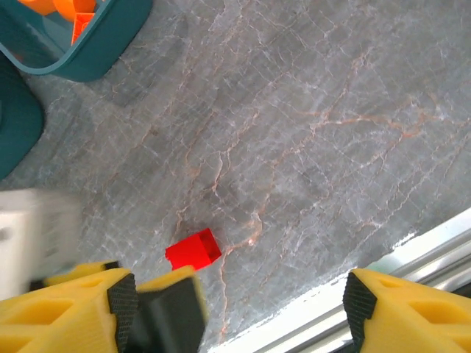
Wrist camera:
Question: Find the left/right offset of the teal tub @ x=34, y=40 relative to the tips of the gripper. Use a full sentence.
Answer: The lateral shift required before the jaws line up with the teal tub @ x=34, y=40 is 9.8 inches left.

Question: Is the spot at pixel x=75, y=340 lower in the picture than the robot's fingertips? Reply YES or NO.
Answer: YES.

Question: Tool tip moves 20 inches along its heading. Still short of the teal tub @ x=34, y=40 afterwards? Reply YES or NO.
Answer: NO

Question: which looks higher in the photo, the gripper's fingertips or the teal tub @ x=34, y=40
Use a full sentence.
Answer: In the photo, the teal tub @ x=34, y=40 appears higher than the gripper's fingertips.

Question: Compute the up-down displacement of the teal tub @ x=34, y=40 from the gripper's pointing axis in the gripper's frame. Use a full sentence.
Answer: The up/down move of the end effector in its own frame that lines it up with the teal tub @ x=34, y=40 is 2.6 inches up.

